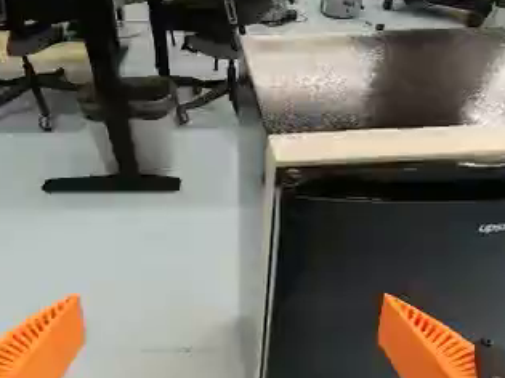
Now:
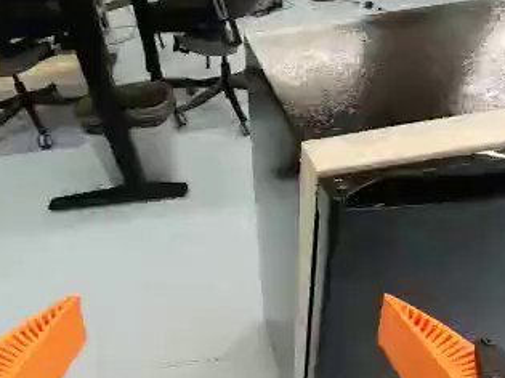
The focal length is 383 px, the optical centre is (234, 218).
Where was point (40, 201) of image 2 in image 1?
[35, 181]
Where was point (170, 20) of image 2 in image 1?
[182, 19]
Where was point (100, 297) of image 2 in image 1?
[82, 279]
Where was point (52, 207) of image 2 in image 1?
[45, 188]
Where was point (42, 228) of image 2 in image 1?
[33, 208]
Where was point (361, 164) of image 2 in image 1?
[318, 159]
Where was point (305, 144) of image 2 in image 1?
[271, 138]
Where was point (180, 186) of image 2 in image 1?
[173, 181]
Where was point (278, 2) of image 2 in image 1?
[292, 15]
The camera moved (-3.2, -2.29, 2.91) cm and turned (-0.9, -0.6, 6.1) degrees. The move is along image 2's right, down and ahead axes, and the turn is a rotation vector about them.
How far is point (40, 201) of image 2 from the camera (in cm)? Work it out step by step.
In image 1: (35, 181)
Lens distortion: small
With the camera's turn undone = (35, 181) rotated by (0.9, 0.6, -6.1) degrees = (37, 196)
Parallax in y = 196 − 201 = -5 px, too small to triangulate
Depth ≈ 162.4 cm
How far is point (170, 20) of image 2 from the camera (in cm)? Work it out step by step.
In image 1: (182, 19)
Lens distortion: small
With the camera's turn undone = (182, 19) rotated by (0.9, 0.6, -6.1) degrees = (164, 18)
Parallax in x = 164 − 170 = -6 px, too small to triangulate
Depth ≈ 162.4 cm
